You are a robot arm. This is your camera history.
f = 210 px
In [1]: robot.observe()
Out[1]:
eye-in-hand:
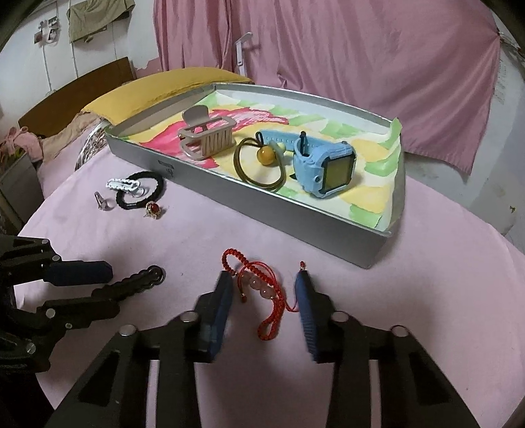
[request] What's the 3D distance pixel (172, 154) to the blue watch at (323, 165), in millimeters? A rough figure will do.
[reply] 161 mm
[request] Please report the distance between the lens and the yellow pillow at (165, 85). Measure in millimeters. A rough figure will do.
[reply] 535 mm
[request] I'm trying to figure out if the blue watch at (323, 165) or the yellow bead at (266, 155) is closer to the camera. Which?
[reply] The blue watch
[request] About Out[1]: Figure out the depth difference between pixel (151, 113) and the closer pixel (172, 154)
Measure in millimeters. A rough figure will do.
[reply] 64 mm
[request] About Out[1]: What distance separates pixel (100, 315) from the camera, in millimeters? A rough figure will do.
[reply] 90 mm
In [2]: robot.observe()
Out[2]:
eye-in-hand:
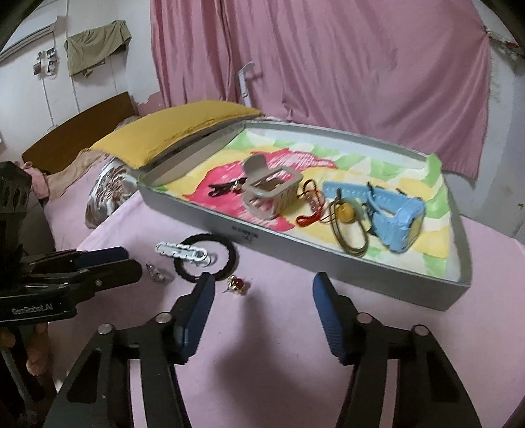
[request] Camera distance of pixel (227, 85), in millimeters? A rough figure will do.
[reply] 1249 mm
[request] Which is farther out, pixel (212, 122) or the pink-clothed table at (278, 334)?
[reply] Pixel (212, 122)
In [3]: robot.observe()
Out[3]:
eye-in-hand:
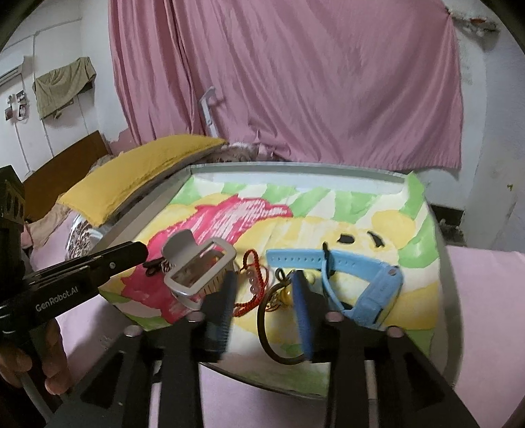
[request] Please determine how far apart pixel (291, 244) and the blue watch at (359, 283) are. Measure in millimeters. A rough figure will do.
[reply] 76 mm
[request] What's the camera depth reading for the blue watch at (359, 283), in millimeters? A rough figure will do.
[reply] 148 mm
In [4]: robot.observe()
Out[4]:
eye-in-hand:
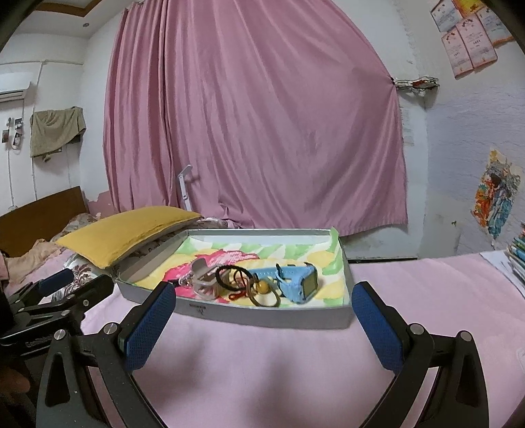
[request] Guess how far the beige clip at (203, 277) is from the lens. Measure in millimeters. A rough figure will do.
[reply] 283 mm
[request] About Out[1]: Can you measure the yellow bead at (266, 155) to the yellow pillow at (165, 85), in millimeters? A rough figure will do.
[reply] 595 mm
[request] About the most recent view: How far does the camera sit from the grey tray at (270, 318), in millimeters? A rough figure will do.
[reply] 209 mm
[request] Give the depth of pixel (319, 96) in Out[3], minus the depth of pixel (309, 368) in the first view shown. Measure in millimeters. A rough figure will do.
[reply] 886 mm
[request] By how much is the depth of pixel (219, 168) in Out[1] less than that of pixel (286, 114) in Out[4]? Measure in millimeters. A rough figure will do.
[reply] 996 mm
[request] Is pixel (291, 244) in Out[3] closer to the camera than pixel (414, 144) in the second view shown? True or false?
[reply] True
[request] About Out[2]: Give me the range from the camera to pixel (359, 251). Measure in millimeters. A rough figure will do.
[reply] 151 mm
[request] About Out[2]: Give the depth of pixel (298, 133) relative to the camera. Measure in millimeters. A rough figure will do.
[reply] 343 mm
